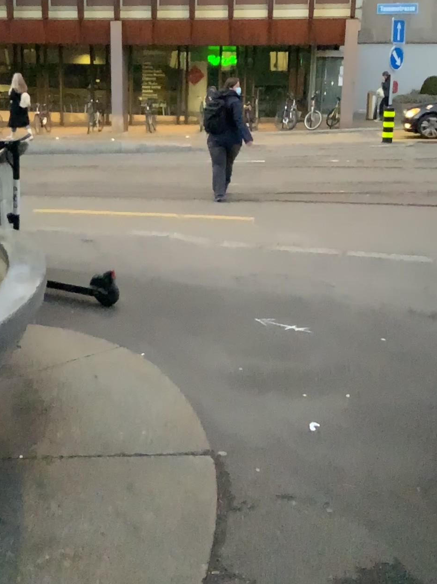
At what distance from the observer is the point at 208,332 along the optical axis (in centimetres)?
461

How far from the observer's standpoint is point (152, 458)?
3166mm

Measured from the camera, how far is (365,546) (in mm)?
2677

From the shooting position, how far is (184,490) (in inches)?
116

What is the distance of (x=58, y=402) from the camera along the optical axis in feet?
11.9

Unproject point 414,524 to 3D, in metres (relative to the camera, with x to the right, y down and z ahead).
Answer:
(0.70, 0.83, 2.80)

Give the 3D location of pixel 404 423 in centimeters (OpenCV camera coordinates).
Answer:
(84, 59, 352)

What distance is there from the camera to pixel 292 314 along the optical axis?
16.2ft

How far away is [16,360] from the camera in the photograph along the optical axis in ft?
13.4

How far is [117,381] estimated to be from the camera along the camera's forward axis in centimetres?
389

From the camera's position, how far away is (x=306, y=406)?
370 cm

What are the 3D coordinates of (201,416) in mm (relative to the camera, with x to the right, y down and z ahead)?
(-82, 580, 3558)
